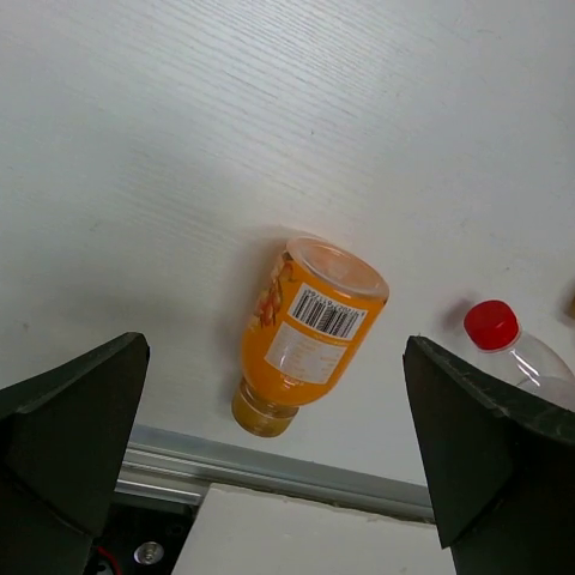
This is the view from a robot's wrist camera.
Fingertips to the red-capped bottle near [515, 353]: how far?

22.7 cm

